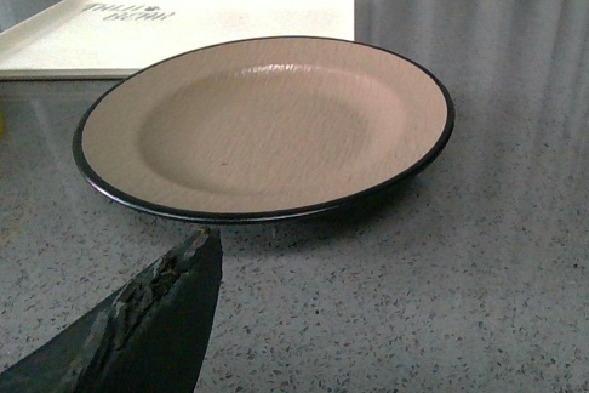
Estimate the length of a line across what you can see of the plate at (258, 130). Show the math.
True span ≈ 21.6 cm
Edges: (74, 153), (452, 105)
Apparent span = √((452 − 74)² + (153 − 105)²) = 381 px
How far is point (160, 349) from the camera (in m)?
0.076
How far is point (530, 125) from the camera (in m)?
0.382
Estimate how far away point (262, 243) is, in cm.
26.1
